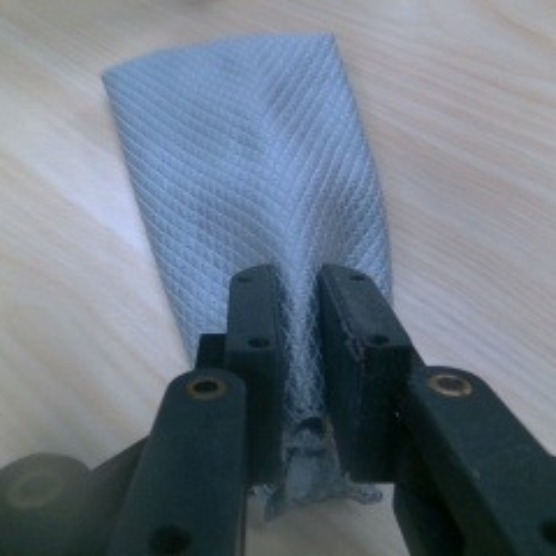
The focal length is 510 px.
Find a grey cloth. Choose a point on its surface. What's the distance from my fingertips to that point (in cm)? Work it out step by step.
Where the fingertips would meet: at (291, 306), depth: about 11.2 cm
Grey cloth: at (246, 154), depth: about 13.1 cm
Forward = object depth - fingertip depth = 13.1 - 11.2 = 1.9 cm
Right of the fingertips: about -1.0 cm
Down from the fingertips: about -3.9 cm
Distance = sqrt(forward^2 + right^2 + down^2) = sqrt(1.9^2 + (-1.0)^2 + (-3.9)^2) = 4.5 cm
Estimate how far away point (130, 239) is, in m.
0.146
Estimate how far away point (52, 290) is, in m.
0.141
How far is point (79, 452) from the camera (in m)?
0.122
